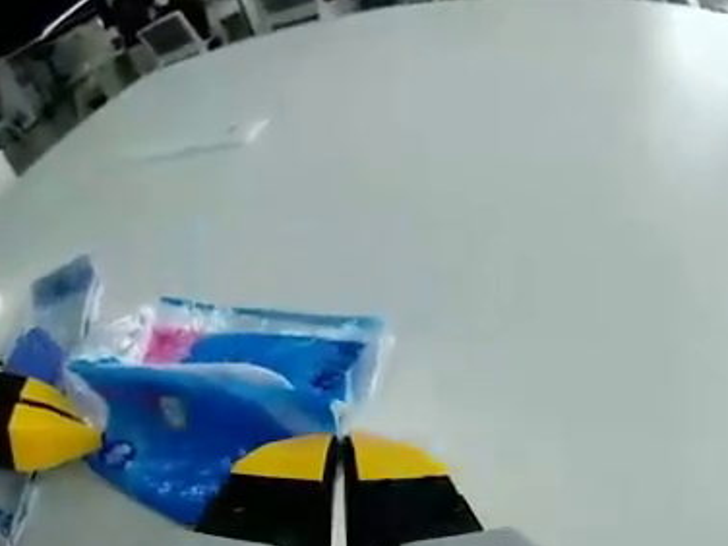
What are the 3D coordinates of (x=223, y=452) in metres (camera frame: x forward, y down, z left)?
(0.151, 0.075, 0.056)

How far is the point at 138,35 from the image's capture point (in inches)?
95.87

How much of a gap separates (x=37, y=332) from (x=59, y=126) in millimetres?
5241

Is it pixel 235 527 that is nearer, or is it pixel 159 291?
pixel 235 527

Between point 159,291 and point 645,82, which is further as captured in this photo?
point 645,82

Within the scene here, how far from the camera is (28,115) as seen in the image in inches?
138.29

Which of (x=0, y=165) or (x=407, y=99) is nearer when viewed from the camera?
(x=407, y=99)

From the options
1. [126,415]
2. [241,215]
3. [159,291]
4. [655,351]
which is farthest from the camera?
[241,215]

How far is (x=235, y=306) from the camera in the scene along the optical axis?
0.223m

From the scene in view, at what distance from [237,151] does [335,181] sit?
0.143 m

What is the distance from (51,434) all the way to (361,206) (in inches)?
8.72

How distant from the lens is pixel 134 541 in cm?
13.2

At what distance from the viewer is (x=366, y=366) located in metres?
0.177

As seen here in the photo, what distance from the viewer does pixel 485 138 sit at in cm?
28.8

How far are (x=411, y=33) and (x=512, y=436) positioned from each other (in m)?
0.591

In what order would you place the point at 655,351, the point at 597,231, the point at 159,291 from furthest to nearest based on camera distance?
the point at 159,291
the point at 597,231
the point at 655,351

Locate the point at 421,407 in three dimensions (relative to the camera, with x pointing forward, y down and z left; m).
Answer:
(0.159, 0.054, -0.024)

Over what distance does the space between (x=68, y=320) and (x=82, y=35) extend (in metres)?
5.554

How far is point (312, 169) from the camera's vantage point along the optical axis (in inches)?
12.24

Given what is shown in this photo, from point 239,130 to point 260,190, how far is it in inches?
5.89

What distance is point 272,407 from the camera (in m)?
0.133

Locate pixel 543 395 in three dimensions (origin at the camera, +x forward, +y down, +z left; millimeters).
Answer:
(148, 49, -72)

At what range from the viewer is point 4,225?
0.478 m
